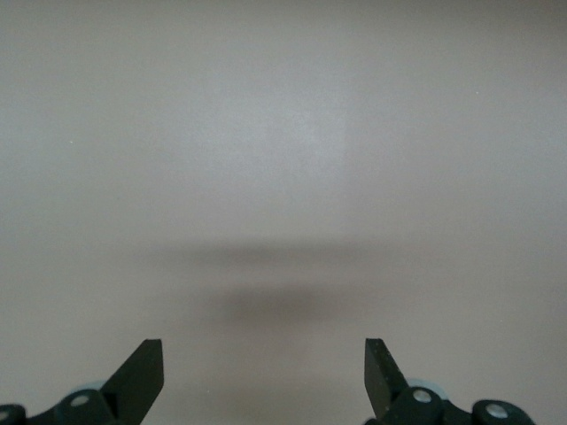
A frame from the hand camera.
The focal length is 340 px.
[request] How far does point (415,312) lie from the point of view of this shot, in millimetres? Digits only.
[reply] 496
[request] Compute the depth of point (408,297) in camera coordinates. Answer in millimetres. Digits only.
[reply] 493
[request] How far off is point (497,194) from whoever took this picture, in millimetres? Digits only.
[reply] 479
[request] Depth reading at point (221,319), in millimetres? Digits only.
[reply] 492
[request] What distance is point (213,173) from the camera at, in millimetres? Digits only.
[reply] 469
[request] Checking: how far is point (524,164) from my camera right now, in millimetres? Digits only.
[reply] 474
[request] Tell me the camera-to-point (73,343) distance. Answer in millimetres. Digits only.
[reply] 493
